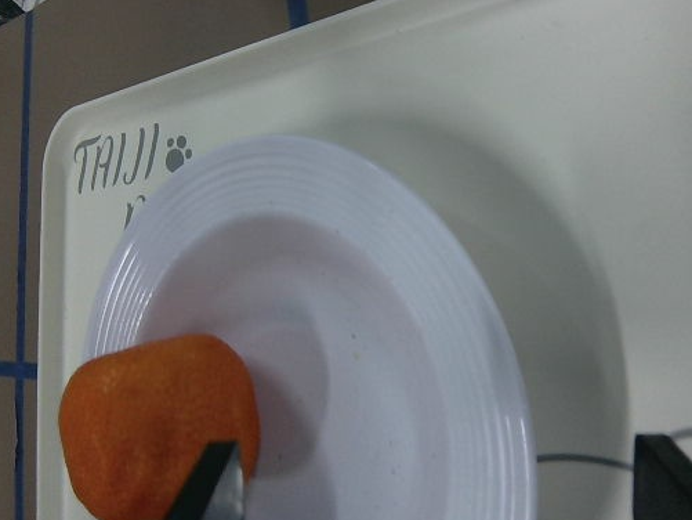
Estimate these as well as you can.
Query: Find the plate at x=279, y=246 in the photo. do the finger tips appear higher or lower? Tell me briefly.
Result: In the photo, the finger tips appear lower than the plate at x=279, y=246.
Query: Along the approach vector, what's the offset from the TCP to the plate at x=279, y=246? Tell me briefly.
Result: Around 9.9 cm forward.
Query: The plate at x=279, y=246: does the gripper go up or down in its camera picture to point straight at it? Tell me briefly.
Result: Up, in the camera frame.
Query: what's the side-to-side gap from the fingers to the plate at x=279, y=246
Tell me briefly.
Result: I'd say 5.5 cm to the left.
